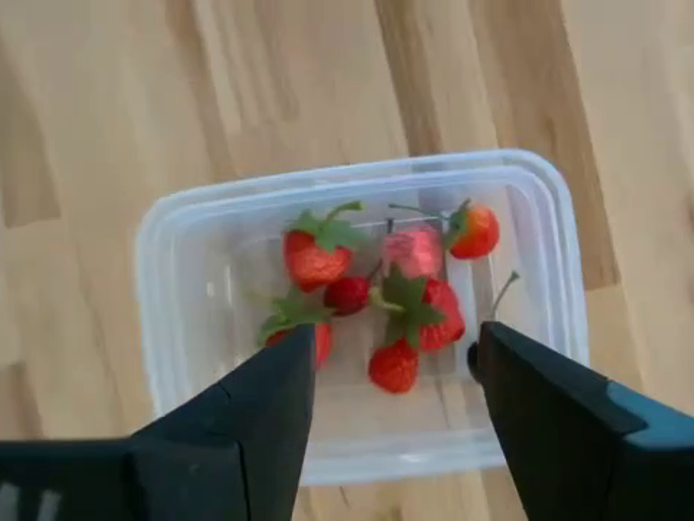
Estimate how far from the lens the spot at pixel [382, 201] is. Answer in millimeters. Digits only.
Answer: 238
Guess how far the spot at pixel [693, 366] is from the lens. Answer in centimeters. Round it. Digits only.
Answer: 24
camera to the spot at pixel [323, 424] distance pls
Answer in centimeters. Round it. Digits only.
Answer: 25
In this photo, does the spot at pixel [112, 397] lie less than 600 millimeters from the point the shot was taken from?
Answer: Yes
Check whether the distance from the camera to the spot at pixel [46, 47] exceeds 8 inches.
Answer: Yes
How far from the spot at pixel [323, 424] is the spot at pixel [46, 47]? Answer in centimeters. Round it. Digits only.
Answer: 25
